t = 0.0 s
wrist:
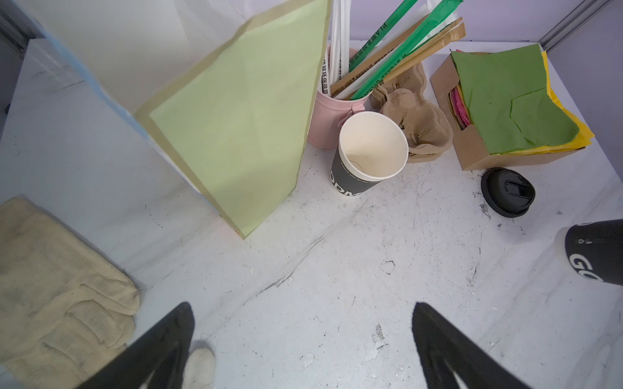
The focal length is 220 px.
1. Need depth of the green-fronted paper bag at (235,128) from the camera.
The depth is 12.5 centimeters.
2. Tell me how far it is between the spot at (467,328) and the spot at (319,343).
My estimate is 22.1 centimeters.
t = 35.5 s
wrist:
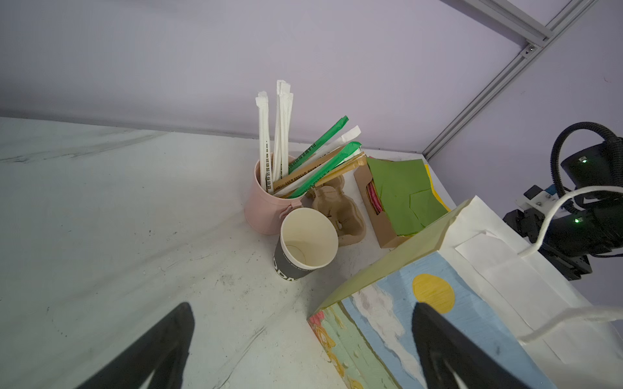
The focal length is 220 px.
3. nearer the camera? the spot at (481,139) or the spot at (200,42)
The spot at (200,42) is in front.
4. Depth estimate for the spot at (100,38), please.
34.9 centimeters or so.
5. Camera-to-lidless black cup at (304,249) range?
Close to 40.2 centimeters.
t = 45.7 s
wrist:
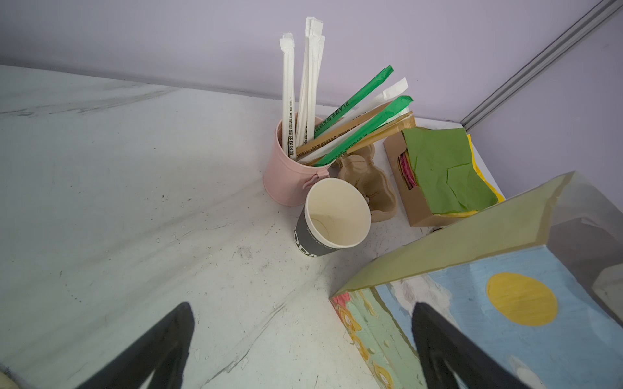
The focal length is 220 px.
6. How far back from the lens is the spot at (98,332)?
Somewhere near 23.9 centimeters.
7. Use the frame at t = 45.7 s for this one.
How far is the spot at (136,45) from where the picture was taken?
I'd estimate 37.8 centimeters.
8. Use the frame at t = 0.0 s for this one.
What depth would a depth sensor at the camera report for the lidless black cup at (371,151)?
Roughly 33.9 centimeters from the viewpoint.
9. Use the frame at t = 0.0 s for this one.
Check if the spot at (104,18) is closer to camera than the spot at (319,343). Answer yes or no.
Yes.
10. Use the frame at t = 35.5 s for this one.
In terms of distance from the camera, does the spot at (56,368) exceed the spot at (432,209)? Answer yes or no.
No.
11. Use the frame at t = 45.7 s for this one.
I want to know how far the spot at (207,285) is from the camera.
About 29.0 centimeters.
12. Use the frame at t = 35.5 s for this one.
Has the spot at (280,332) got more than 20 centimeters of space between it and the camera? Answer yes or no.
Yes.
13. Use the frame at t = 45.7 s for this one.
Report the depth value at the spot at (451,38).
47.7 centimeters or so.
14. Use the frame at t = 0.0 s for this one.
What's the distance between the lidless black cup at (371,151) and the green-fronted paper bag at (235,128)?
Looks like 25.7 centimeters.
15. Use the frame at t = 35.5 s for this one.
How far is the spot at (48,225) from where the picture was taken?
About 30.9 centimeters from the camera.
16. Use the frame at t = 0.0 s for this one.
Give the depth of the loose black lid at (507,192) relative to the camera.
Roughly 38.3 centimeters from the viewpoint.
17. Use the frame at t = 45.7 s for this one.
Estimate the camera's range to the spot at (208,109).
Estimated at 41.8 centimeters.
